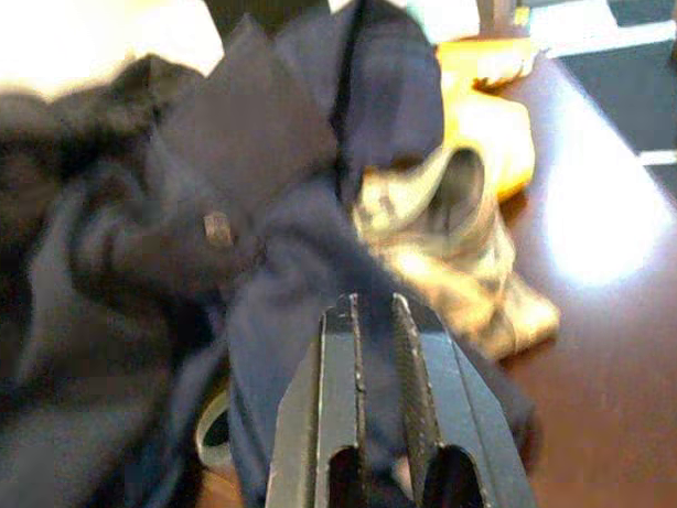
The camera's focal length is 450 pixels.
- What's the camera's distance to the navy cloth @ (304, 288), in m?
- 0.144 m
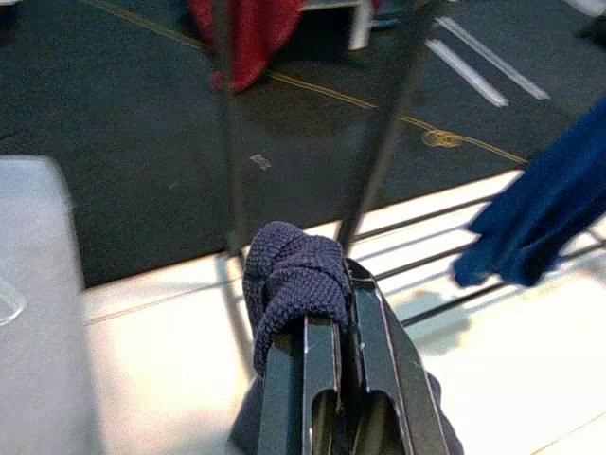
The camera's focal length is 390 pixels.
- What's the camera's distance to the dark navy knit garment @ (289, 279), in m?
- 0.081 m
